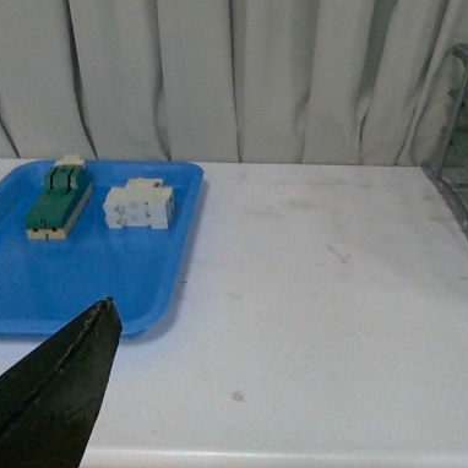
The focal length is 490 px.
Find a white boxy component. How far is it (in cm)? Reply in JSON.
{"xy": [140, 206], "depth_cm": 58.9}
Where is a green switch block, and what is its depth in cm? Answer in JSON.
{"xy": [59, 201], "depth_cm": 60.3}
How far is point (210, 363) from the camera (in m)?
0.420
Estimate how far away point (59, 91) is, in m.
0.689
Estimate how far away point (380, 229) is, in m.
0.602
